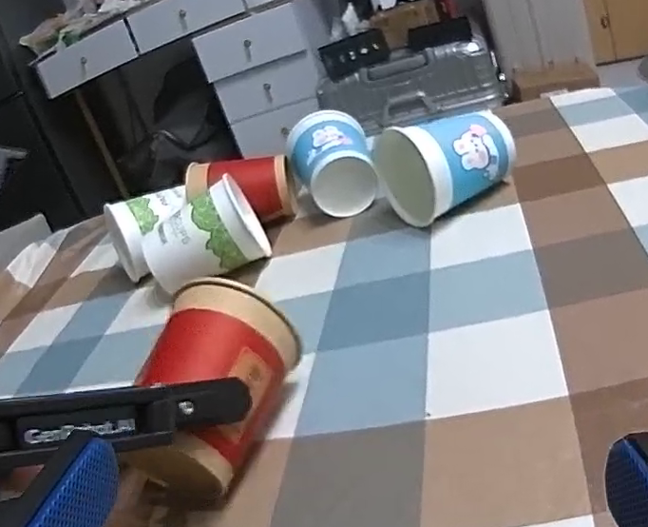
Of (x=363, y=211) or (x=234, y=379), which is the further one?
(x=363, y=211)

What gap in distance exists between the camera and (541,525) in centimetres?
18.4

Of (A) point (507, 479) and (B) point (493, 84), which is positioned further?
(B) point (493, 84)

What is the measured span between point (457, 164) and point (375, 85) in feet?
3.796

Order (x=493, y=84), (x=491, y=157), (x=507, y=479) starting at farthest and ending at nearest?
(x=493, y=84) → (x=491, y=157) → (x=507, y=479)

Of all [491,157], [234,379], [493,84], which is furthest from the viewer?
[493,84]

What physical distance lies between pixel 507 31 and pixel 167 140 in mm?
1178

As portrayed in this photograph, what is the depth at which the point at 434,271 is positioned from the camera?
0.354 metres

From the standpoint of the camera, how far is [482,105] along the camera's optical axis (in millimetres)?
1440

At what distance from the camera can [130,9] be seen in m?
1.713

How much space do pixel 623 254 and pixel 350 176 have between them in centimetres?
22.0

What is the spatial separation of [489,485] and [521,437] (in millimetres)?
27

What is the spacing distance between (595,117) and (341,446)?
1.266ft

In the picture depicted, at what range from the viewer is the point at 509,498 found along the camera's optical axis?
0.199 metres

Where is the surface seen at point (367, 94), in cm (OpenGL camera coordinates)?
(10.9, 43.9, -148.3)

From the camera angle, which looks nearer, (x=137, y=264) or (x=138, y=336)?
(x=138, y=336)

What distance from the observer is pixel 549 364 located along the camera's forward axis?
252mm

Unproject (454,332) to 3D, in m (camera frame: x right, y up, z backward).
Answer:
(0.067, -0.036, -0.297)

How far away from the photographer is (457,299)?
12.68 inches

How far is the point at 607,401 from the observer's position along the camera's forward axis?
219 millimetres

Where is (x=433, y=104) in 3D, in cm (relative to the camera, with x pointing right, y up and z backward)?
(27.9, 40.9, -145.1)

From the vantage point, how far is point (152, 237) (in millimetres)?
426

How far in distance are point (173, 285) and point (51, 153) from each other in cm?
182.3
